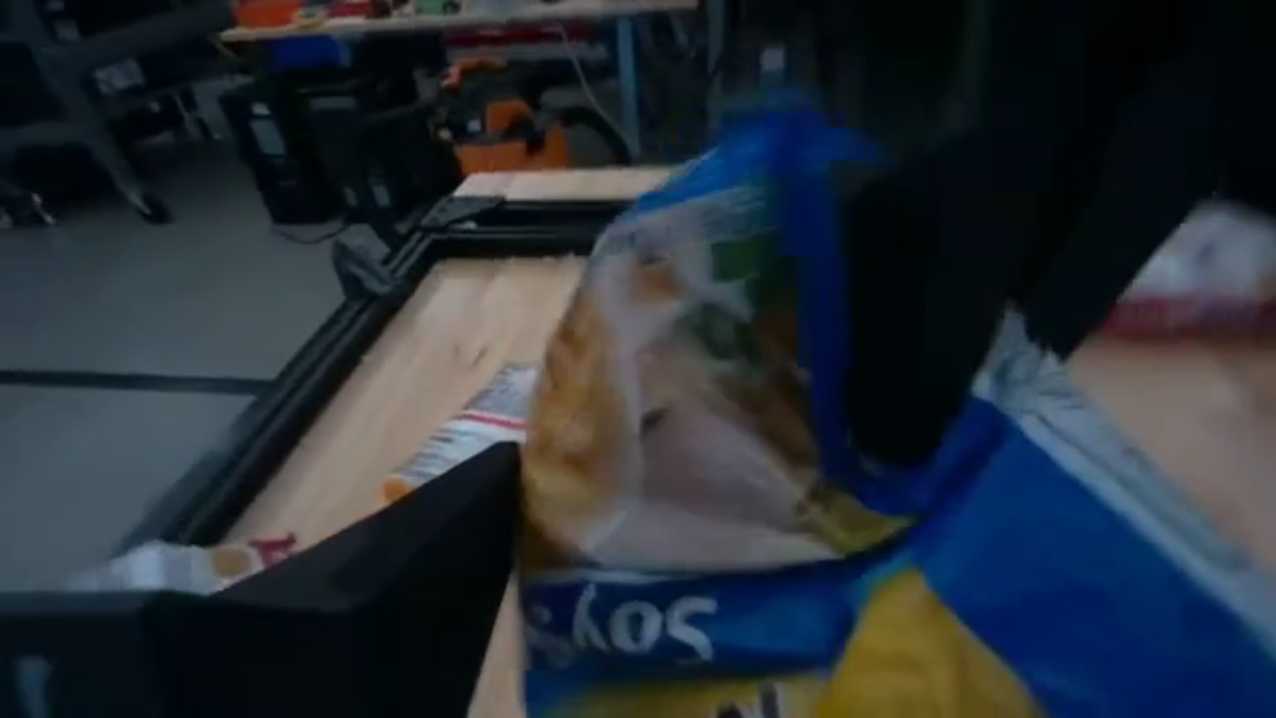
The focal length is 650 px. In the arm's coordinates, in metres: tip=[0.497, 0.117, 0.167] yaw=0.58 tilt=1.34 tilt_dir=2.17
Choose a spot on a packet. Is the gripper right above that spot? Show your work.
Packet: at (758, 439)
Where the gripper would land: (702, 478)
Gap right in the picture ~ 0.008 m
Gap up in the picture ~ -0.016 m, after correcting for the viewing angle (in raw pixels, the point is above the landing spot)
Picture right, in the arm's axes = (cos(yaw), sin(yaw)) = (cos(0.58), sin(0.58)) = (0.836, 0.548)
Picture up, in the arm's axes = (-sin(yaw), cos(yaw)) = (-0.548, 0.836)
Move = gap right * picture right + gap up * picture up = 0.008 * (0.836, 0.548) + (-0.016) * (-0.548, 0.836) = (0.015, -0.009) m
Goal = tip + move = (0.497, 0.117) + (0.015, -0.009) = (0.512, 0.108) m
Length of the move = sqrt(0.015**2 + (-0.009)**2) = 0.017 m
Lined up (within 0.02 m)? 0.017 < 0.02, so yes
